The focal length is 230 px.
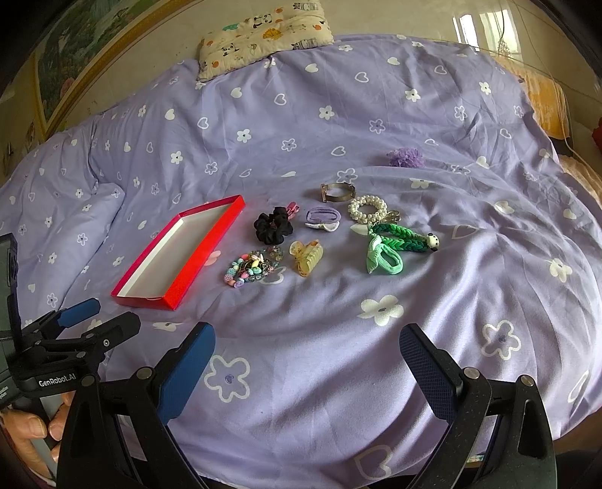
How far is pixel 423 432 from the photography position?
0.346ft

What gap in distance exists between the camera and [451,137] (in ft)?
1.518

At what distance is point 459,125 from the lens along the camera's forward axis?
446 mm

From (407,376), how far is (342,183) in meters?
0.340

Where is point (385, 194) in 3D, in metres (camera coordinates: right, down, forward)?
(0.136, -0.082, 0.353)

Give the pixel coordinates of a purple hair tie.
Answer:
[323,218]

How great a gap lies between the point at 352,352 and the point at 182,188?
26.39 inches

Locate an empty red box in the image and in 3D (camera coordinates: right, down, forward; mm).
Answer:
[187,271], at (-167, 38, 311)

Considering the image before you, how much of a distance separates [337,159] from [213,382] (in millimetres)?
494

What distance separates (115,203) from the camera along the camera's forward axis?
688mm

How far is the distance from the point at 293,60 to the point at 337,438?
31.40 inches

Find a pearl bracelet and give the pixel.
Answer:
(368, 209)

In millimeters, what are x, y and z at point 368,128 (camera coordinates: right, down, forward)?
(176, -312, 544)

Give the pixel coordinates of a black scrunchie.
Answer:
(272, 224)

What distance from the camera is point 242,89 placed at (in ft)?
1.879

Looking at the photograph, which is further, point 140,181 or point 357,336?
point 140,181

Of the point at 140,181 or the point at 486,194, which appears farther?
the point at 140,181

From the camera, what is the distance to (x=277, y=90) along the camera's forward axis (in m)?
0.571

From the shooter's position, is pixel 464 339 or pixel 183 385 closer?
pixel 183 385

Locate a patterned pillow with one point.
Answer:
(262, 33)

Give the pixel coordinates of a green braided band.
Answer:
(391,245)

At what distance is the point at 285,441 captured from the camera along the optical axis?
12.5 centimetres

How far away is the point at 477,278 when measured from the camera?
181mm
